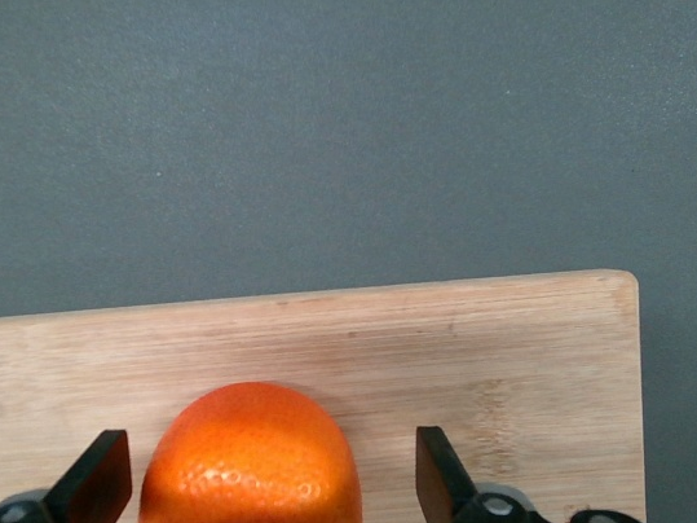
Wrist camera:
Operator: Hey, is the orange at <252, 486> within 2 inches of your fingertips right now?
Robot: yep
